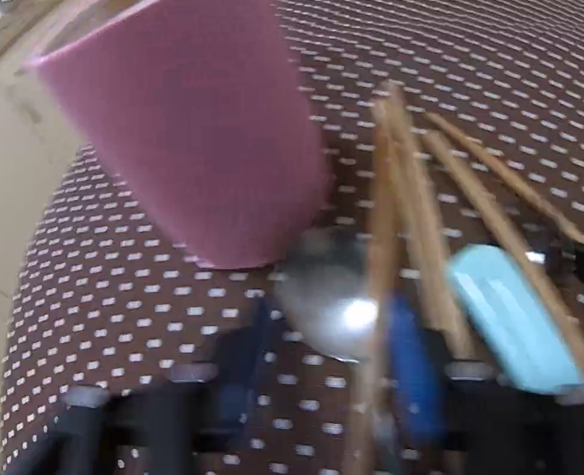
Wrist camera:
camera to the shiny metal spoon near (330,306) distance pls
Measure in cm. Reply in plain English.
Along the camera's viewing axis, the shiny metal spoon near (330,306) is 12.9 cm out.
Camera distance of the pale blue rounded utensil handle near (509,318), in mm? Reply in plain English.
Looking through the camera, the pale blue rounded utensil handle near (509,318) is about 98 mm away.
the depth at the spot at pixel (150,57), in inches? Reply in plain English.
The spot at pixel (150,57) lies at roughly 2.9 in from the camera.
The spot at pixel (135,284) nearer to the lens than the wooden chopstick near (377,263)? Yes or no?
No.
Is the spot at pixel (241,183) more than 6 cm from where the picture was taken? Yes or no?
Yes.
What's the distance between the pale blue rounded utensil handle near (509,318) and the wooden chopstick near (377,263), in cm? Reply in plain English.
The estimated distance from the wooden chopstick near (377,263) to the pale blue rounded utensil handle near (509,318) is 5.1 cm.
